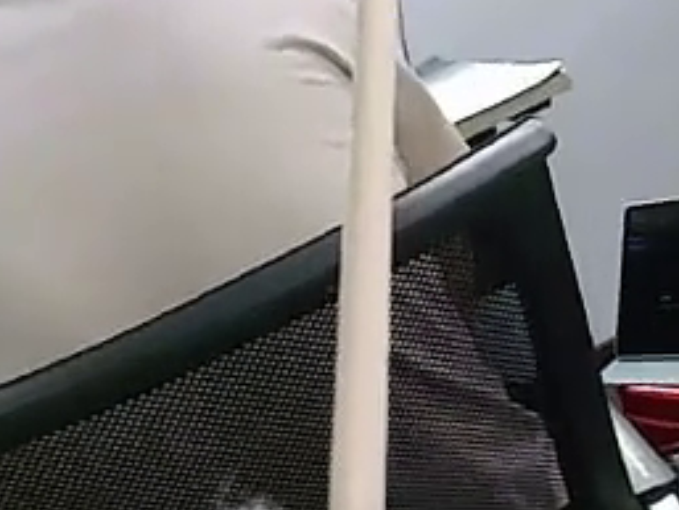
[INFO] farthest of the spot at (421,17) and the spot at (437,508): spot at (421,17)
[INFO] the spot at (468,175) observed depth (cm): 56.2
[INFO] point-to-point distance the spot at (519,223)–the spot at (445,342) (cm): 7.5
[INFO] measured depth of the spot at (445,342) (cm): 62.3
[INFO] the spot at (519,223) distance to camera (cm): 59.6
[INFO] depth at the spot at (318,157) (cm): 68.8
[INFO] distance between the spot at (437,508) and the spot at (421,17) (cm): 155.7
